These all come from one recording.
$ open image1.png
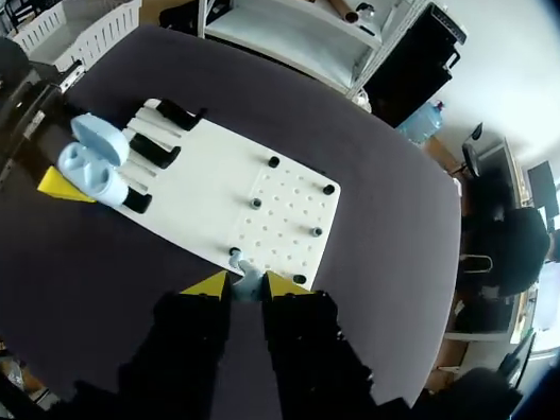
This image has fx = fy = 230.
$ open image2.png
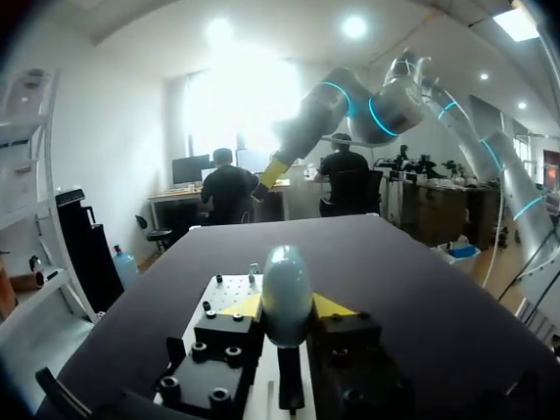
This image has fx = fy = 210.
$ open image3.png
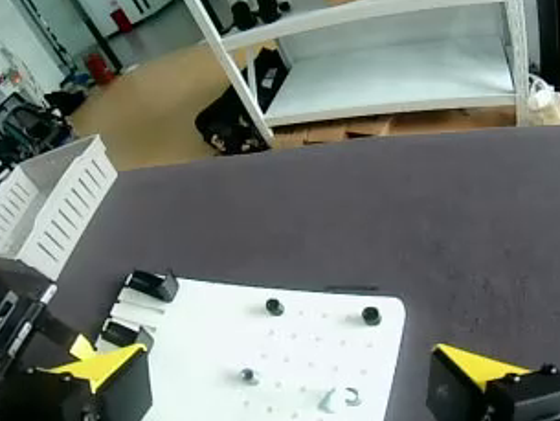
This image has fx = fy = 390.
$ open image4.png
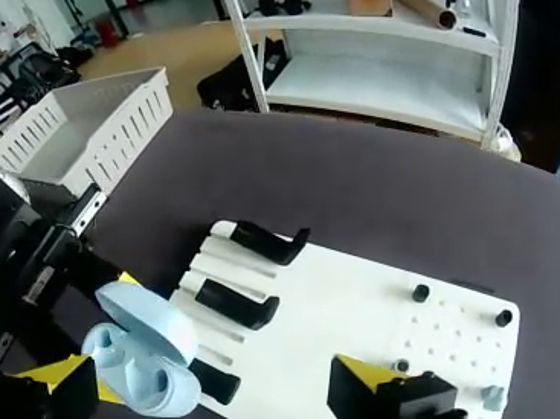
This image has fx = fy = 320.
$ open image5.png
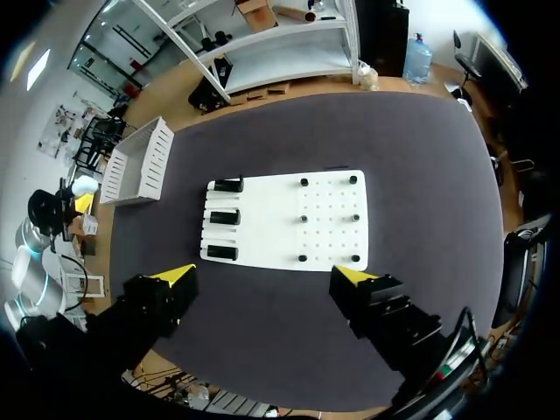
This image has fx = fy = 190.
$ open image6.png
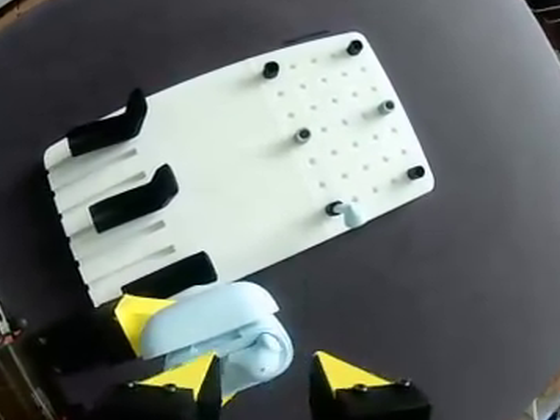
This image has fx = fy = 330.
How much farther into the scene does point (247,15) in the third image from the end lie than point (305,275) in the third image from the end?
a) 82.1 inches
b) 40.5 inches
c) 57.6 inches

b

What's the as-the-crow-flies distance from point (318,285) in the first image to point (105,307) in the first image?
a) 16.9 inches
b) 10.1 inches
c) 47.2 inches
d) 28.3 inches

b

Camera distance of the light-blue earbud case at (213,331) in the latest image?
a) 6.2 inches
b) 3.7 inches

b

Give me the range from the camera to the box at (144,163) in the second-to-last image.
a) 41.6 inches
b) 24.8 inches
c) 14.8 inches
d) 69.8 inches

c

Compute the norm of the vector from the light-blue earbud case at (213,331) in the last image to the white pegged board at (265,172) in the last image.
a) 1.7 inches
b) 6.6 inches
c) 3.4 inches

b

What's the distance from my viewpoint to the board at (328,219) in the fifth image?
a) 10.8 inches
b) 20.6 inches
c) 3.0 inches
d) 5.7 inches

a

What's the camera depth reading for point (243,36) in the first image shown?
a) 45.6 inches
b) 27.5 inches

a

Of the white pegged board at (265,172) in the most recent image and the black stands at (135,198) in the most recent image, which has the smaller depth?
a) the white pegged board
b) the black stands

b

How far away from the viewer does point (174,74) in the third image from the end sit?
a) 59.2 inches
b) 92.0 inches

b

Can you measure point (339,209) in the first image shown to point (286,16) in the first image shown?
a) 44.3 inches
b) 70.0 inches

b

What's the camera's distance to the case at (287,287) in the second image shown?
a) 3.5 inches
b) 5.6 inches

a

